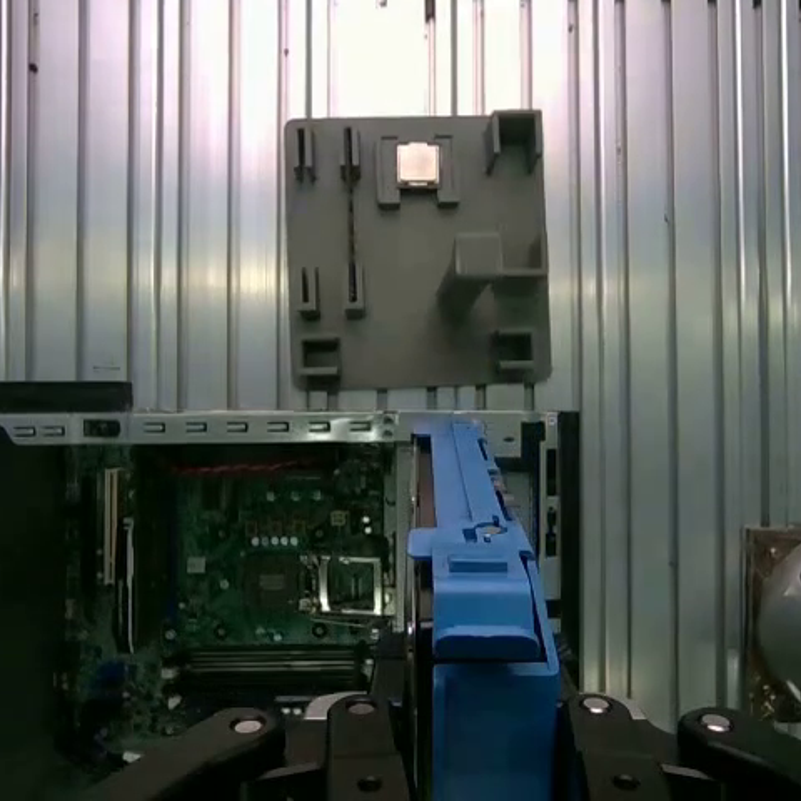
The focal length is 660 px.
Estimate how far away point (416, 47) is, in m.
0.541
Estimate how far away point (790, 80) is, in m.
0.556
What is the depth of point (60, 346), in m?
0.522
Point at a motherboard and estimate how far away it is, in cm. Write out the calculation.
Position in the image: (232, 571)
Endpoints: (65, 606), (392, 603)
Apparent size = sqrt((392 - 65)**2 + (606 - 603)**2) = 327 px
Physical size ~ 25.0 cm
Distance from the camera = focal length * physical size / apparent size = 660 * 25.0 / 327 = 50.5 cm
